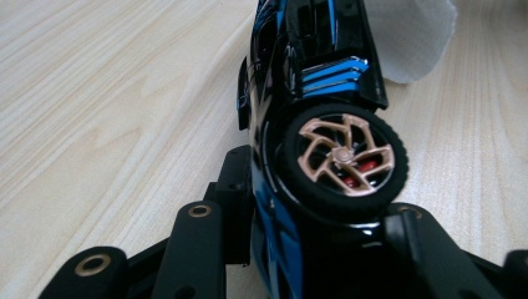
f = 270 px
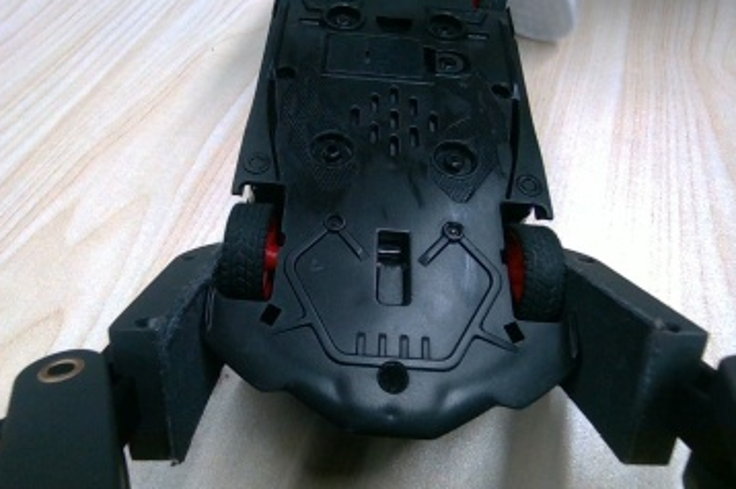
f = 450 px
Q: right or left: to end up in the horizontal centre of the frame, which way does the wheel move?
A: right
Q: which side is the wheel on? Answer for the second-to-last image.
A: right
